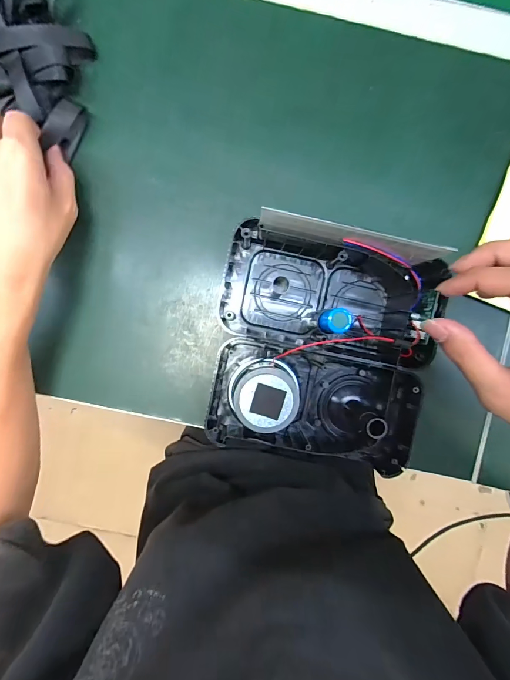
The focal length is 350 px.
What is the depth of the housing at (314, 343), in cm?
30.9
